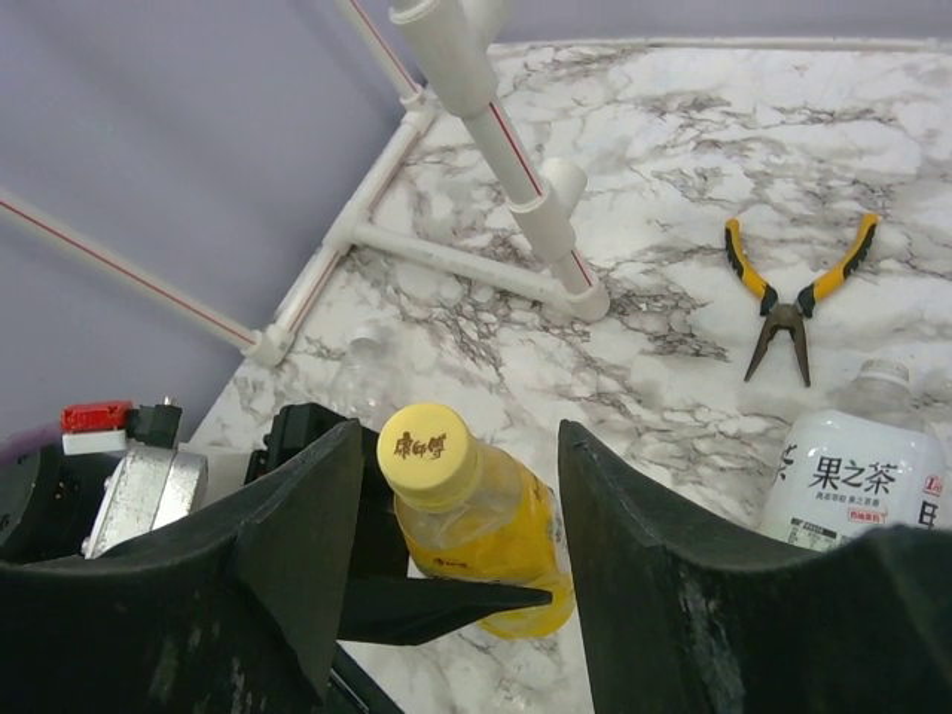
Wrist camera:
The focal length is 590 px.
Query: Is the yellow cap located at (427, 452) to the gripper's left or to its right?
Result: left
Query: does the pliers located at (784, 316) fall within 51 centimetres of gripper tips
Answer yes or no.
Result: yes
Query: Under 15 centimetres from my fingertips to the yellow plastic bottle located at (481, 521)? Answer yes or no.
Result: yes
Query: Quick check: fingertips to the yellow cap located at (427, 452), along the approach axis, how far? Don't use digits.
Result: one centimetre
